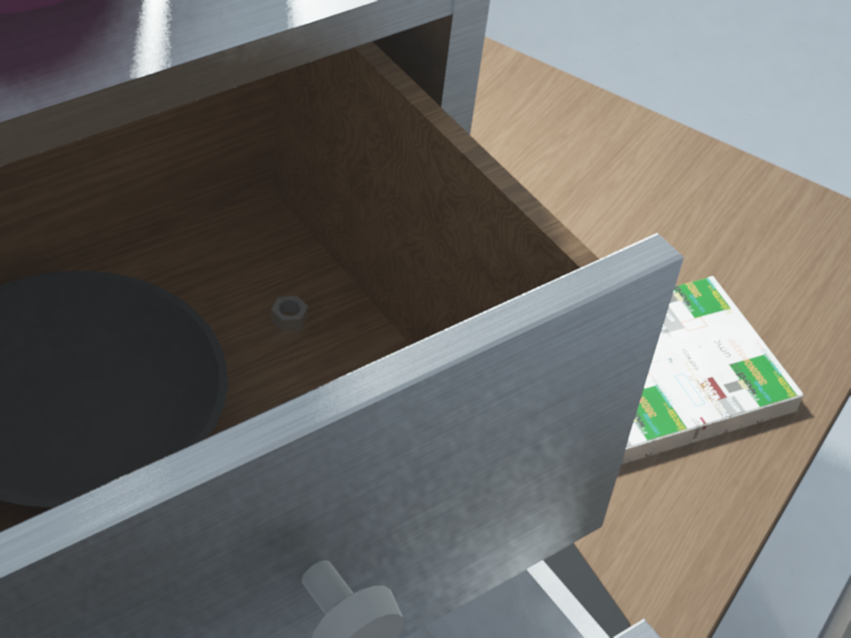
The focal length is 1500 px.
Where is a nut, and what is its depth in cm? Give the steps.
Location: (289, 307)
Opposite edges: (271, 313), (307, 313)
Apparent size = 307 - 271 = 36 px
Actual size ≈ 1.4 cm
Depth = focal length * actual size / apparent size = 1500 * 1.4 / 36 = 58.3 cm
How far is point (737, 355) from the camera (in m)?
1.266
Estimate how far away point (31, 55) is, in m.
0.454
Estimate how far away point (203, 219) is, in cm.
63.6
